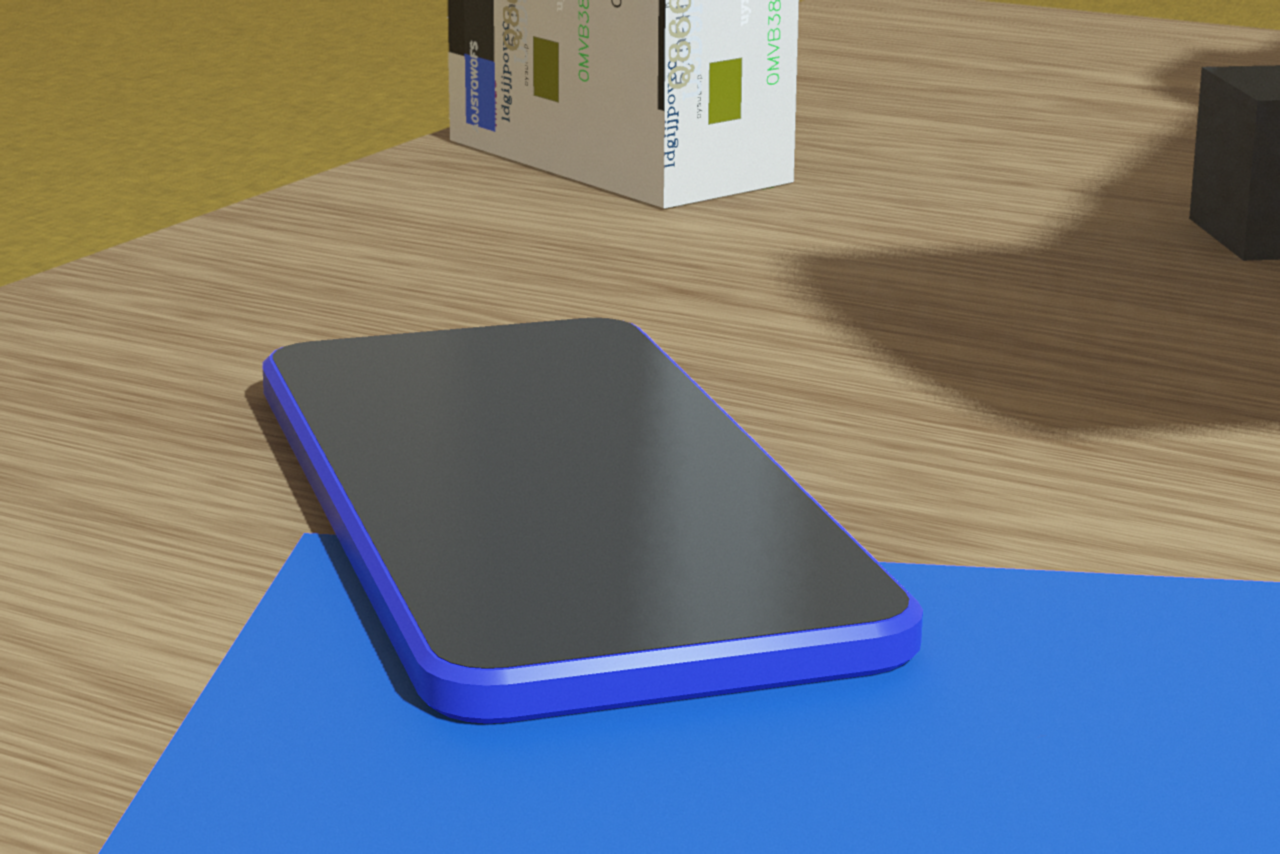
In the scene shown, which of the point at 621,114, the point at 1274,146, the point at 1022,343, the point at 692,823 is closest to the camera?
the point at 692,823

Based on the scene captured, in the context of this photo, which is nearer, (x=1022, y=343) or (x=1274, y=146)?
(x=1022, y=343)

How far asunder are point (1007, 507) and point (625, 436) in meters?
0.066

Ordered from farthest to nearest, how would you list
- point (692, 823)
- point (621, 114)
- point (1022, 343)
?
point (621, 114)
point (1022, 343)
point (692, 823)

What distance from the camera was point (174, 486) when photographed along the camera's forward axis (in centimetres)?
43.4

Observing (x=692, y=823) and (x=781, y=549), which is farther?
(x=781, y=549)

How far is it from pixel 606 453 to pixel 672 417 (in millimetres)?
21

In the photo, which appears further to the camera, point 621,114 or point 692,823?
point 621,114

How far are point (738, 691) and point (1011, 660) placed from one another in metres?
0.042

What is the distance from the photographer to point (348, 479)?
412 millimetres

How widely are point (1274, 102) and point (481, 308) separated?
182 mm

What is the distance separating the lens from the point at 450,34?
664 millimetres

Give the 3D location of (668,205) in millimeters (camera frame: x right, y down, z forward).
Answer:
(7, -53, 610)

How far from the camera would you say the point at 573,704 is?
348 mm

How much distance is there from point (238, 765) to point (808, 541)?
0.099 meters

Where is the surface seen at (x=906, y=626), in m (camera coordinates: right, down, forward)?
(0.038, 0.029, 0.362)

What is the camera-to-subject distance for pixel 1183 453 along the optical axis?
45.3 cm

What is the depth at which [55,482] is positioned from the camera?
1.430 feet

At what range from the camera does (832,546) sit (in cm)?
38.7

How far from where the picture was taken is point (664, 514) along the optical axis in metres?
0.399

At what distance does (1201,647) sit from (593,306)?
0.196 m

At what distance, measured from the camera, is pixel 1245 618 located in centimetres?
38.2

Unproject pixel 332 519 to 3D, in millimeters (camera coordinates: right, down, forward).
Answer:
(-50, 15, 410)
